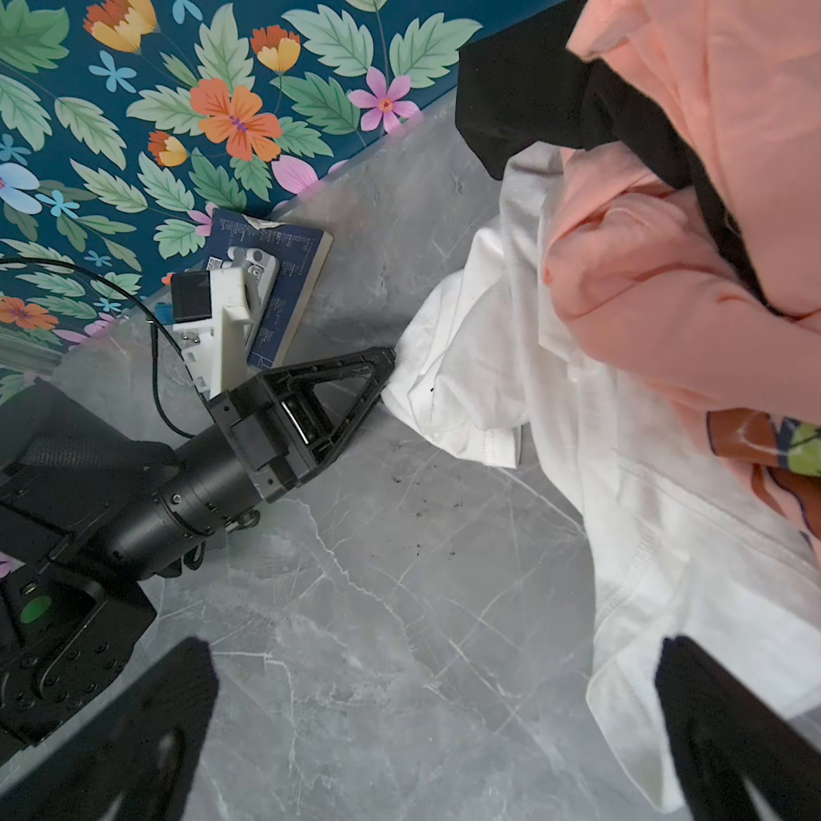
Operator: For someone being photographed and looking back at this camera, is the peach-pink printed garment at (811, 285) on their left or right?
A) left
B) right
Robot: A) left
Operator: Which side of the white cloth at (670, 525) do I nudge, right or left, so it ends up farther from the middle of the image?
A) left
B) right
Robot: A) left
